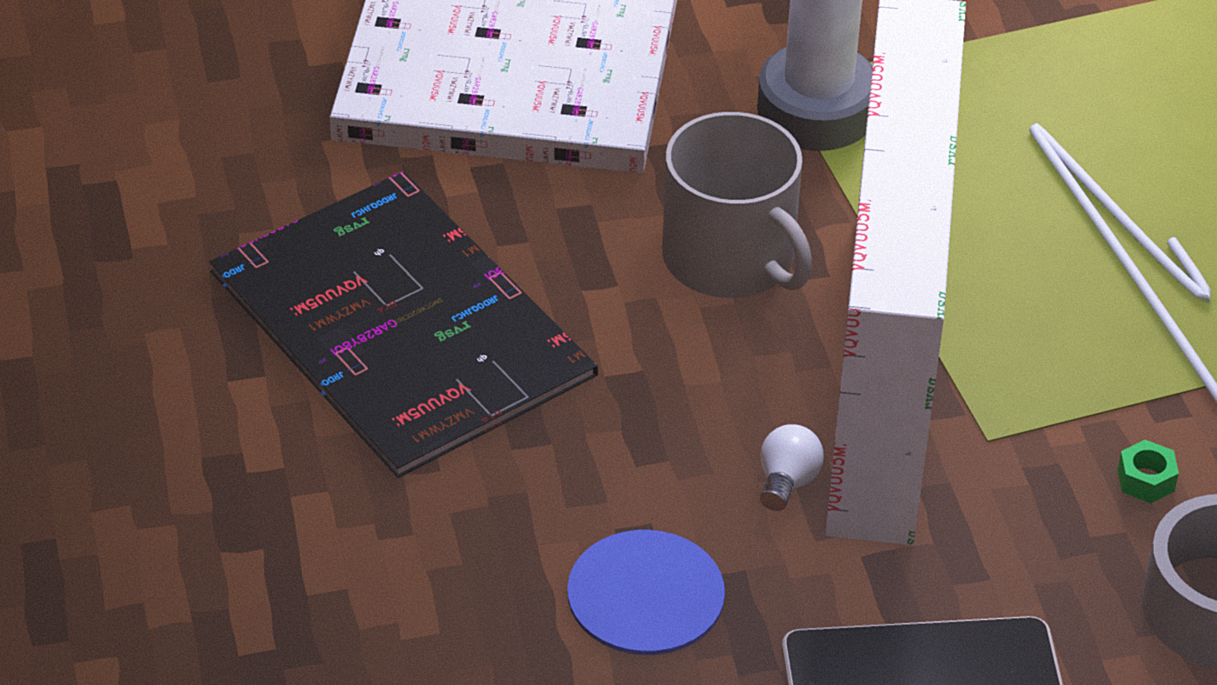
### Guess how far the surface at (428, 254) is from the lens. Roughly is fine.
7 feet

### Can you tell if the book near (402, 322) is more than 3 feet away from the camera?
yes

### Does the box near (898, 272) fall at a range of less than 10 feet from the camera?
yes

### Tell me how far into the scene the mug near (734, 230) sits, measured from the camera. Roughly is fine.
6 feet

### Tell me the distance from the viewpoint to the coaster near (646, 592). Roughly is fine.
6 feet

